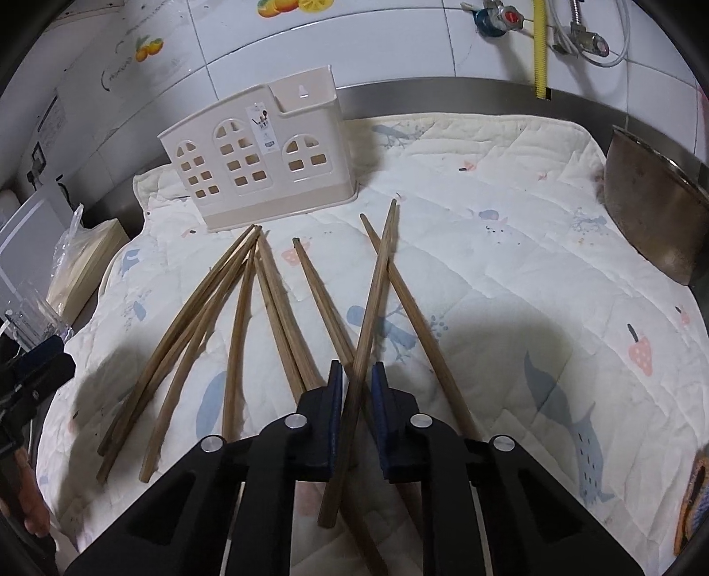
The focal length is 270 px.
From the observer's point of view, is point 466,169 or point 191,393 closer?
point 191,393

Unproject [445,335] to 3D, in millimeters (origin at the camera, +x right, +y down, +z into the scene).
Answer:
(51, 19, 144)

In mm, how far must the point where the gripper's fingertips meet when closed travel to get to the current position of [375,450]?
37

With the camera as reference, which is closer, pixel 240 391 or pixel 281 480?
pixel 281 480

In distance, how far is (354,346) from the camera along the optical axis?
151 mm

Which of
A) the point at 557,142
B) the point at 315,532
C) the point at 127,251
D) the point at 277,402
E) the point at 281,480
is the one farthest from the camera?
the point at 127,251

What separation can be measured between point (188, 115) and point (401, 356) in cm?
45.6

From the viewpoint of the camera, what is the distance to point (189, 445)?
0.123m

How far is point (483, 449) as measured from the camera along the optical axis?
6.7 centimetres

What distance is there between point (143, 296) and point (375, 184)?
0.292m

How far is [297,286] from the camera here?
194 millimetres

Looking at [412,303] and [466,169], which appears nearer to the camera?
[412,303]

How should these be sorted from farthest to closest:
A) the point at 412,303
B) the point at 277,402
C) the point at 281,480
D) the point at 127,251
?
the point at 127,251 > the point at 412,303 > the point at 277,402 > the point at 281,480

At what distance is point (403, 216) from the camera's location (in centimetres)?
22.9

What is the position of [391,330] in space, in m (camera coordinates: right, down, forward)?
(0.022, 0.017, 0.154)

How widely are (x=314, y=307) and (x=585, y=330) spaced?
17.5 cm

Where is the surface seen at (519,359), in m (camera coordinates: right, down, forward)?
(0.087, 0.031, 0.123)

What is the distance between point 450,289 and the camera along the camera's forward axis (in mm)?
165

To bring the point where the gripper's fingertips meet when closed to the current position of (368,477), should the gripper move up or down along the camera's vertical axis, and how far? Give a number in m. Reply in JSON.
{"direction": "down", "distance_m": 0.041}

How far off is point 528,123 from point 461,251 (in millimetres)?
251

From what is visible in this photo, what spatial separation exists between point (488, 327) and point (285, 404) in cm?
11.9

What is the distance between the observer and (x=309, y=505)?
0.096 m

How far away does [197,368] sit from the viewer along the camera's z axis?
0.162 meters

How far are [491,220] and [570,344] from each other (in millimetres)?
128

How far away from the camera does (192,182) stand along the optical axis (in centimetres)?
24.5

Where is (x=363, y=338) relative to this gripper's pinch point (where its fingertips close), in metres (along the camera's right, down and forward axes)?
(0.004, -0.016, 0.017)

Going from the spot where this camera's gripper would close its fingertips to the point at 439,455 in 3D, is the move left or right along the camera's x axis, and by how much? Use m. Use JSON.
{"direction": "right", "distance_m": 0.022}
